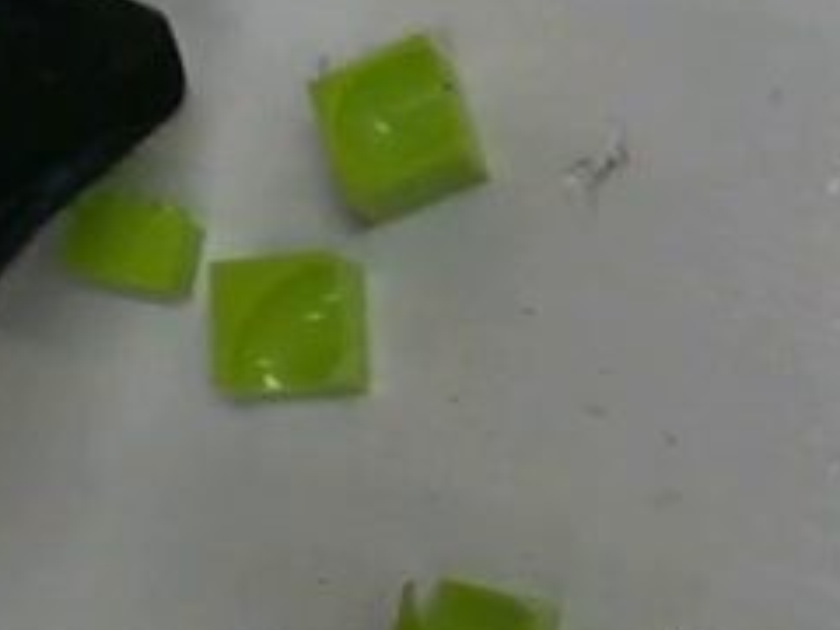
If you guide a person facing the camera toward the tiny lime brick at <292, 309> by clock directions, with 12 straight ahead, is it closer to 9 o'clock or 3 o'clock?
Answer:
3 o'clock
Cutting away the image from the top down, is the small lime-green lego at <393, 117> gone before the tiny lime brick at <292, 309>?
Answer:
yes
